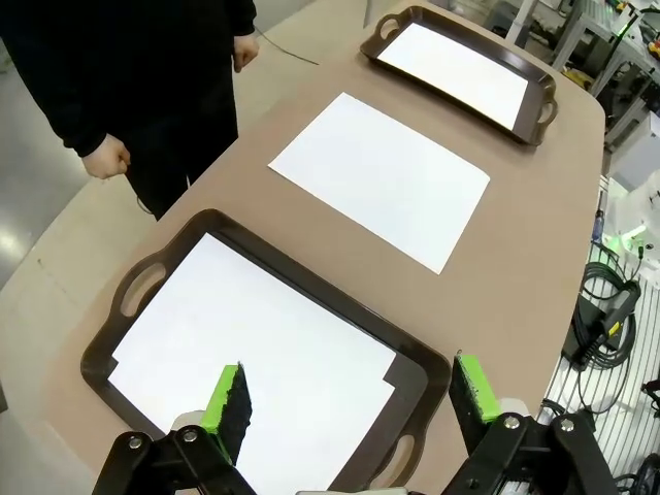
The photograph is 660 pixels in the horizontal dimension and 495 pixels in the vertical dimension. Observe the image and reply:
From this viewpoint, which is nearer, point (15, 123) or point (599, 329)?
point (599, 329)

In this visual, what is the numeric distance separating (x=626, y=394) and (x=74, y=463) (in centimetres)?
176.9

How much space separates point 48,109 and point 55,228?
3.886ft

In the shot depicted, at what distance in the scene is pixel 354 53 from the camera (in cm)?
67.9

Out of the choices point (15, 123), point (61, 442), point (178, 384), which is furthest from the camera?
point (15, 123)

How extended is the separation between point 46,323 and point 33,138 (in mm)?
1113

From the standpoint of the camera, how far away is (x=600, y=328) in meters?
0.611

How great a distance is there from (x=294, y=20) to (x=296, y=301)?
2123 mm

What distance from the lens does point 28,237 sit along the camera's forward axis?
4.439ft

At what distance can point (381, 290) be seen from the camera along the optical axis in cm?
48.7

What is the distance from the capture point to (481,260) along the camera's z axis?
20.36 inches

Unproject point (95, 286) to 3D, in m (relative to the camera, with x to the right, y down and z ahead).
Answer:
(-0.945, 0.143, 1.313)

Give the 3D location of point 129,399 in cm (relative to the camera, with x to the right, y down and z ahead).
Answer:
(-24.7, 18.5, 39.4)

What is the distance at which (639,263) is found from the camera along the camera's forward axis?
667 mm

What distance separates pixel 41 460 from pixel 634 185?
314.8 centimetres

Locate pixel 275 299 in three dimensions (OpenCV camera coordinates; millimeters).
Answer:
(-65, 61, 466)

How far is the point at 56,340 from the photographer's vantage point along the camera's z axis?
1208 millimetres

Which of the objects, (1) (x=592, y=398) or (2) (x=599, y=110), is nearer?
(1) (x=592, y=398)

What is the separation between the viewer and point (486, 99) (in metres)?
0.653

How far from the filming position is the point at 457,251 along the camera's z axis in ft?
1.705

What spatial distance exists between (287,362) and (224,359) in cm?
7.7

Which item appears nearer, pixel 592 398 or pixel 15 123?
pixel 592 398

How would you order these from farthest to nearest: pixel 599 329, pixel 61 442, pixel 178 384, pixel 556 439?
1. pixel 61 442
2. pixel 599 329
3. pixel 178 384
4. pixel 556 439
